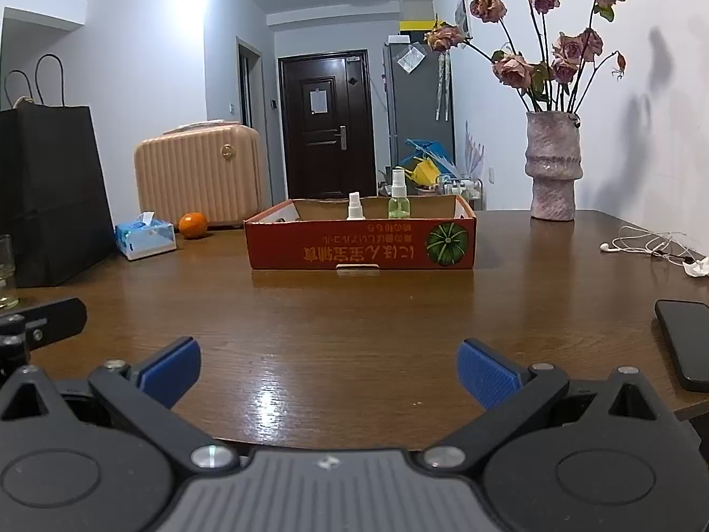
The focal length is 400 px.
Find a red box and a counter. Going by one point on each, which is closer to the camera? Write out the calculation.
Red box: pixel (361, 248), depth ≈ 53.7 cm
Counter: pixel (383, 316), depth ≈ 39.7 cm
Depths: 39.7 < 53.7
Closer: counter
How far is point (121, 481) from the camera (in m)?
0.04
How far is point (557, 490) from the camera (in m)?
0.04
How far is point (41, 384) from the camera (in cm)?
6.5
